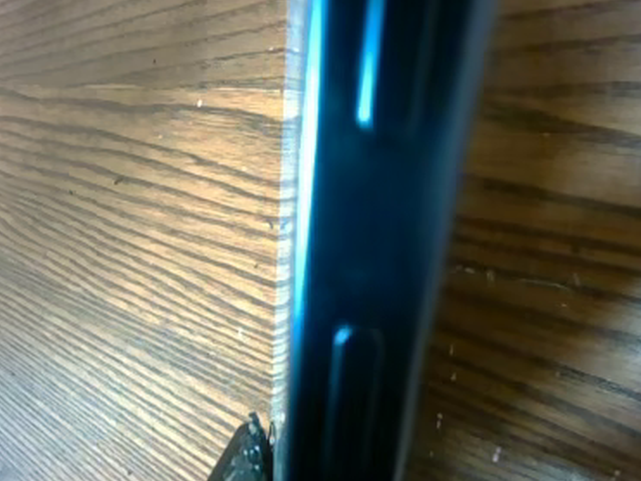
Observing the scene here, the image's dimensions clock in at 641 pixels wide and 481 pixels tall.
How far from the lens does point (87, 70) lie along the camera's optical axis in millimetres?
195

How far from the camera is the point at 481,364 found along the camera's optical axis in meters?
0.111

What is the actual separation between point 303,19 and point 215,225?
59mm

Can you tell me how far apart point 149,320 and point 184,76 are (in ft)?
0.247

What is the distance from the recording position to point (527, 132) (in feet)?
0.344

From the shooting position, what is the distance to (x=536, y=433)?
104 mm

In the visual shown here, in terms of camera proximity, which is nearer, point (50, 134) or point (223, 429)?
point (223, 429)

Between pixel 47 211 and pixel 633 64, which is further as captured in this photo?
pixel 47 211

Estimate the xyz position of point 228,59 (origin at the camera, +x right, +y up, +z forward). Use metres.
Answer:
(-0.025, 0.049, 0.153)

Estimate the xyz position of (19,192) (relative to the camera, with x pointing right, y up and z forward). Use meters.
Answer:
(-0.123, 0.019, 0.227)

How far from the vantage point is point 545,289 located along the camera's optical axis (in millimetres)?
103

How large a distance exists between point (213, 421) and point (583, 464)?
0.097 metres

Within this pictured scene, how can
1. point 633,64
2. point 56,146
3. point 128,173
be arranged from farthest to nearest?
1. point 56,146
2. point 128,173
3. point 633,64

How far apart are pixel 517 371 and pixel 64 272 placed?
16.7cm

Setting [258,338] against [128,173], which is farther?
[128,173]

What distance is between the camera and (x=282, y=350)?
14.2 cm

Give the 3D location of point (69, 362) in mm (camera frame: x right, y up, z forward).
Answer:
(-93, -45, 205)

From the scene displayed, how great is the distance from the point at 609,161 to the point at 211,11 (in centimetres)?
11.2

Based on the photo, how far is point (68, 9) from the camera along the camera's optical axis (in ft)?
0.665

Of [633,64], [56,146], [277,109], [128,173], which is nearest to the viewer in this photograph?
[633,64]

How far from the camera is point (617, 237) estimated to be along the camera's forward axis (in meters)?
0.096

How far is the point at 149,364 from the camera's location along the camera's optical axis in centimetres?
17.5
